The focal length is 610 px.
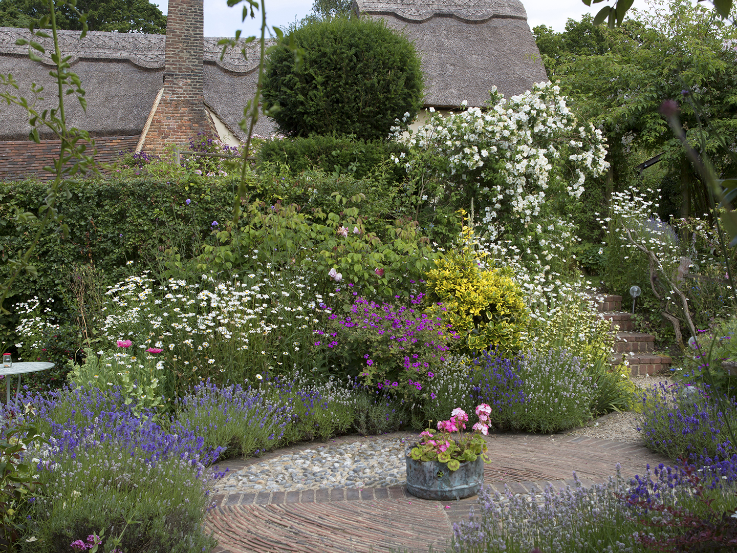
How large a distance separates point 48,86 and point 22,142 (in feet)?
12.2

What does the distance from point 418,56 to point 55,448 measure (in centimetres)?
863

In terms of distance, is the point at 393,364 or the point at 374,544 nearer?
the point at 374,544

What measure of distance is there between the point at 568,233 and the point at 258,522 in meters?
6.27

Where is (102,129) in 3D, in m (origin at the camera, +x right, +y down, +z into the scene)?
(-5.96, -3.29, 13.80)

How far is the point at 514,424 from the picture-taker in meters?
4.80

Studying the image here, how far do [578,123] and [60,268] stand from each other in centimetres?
786

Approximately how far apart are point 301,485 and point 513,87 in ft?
35.7

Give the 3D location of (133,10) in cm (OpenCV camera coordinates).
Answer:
(-1019, -1157, 2673)

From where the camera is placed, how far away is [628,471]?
3669mm

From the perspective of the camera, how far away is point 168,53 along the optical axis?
459 inches

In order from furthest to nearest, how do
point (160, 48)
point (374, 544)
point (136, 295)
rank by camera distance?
point (160, 48)
point (136, 295)
point (374, 544)

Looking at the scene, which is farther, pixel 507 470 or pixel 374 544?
pixel 507 470

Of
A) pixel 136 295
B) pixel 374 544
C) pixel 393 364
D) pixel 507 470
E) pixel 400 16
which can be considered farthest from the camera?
pixel 400 16

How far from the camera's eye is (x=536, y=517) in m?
2.54

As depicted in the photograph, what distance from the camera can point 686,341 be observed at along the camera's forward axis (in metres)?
7.15

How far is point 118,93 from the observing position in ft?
47.5

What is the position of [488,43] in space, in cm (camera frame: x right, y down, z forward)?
(268, -518, 1341)

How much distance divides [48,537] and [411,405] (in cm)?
301

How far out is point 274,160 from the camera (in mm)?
8135

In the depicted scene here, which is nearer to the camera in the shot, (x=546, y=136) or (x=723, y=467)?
(x=723, y=467)

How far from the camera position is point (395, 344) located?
16.0 feet

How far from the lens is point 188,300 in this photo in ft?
17.6
